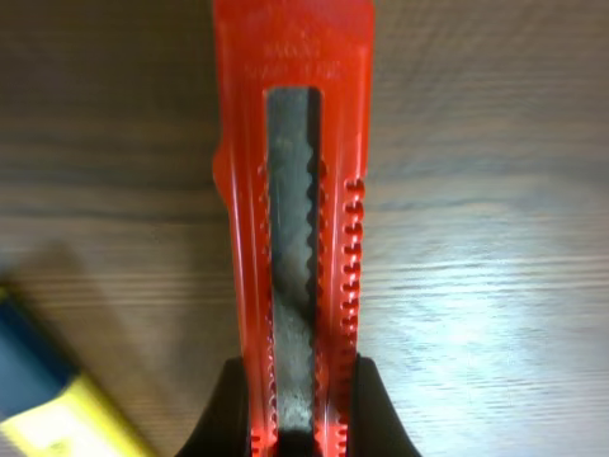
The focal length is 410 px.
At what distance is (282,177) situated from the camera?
70 millimetres

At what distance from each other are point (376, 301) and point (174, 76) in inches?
3.46

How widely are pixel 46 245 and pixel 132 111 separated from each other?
4.7 cm

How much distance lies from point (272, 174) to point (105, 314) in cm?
8.8

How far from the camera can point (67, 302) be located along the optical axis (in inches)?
4.88

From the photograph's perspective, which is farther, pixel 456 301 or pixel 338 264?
pixel 456 301

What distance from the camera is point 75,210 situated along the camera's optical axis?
0.374 feet

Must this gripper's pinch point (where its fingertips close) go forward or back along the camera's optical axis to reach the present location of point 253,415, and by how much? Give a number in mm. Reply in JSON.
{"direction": "back", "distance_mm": 29}

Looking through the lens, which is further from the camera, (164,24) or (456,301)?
(456,301)

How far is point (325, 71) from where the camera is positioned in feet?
0.201

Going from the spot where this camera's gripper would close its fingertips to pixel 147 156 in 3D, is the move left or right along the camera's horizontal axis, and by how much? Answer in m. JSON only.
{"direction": "left", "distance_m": 0.041}

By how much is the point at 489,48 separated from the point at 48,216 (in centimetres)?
12.8

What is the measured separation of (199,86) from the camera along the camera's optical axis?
0.345 ft

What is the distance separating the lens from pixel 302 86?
63 millimetres

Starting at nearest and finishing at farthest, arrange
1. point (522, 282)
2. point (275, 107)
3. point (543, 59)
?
point (275, 107)
point (543, 59)
point (522, 282)

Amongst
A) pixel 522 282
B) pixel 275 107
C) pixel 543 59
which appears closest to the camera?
pixel 275 107

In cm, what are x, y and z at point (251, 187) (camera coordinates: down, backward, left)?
(-0.7, -6.9, 0.9)

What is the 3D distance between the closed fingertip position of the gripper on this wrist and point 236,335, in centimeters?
4.3

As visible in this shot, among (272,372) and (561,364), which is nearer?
(272,372)

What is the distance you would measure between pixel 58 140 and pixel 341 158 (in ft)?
0.271

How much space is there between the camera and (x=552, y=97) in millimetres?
113

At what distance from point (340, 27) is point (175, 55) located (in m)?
0.059

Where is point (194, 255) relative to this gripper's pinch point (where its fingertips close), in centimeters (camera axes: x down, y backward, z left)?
(-2.6, -2.7, 3.1)

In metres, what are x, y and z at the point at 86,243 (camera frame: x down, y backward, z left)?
(0.004, -0.118, 0.063)

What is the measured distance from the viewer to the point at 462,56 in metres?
0.108

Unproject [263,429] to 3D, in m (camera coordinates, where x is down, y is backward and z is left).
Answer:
(0.030, -0.062, 0.006)

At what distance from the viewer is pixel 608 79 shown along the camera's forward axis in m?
0.113
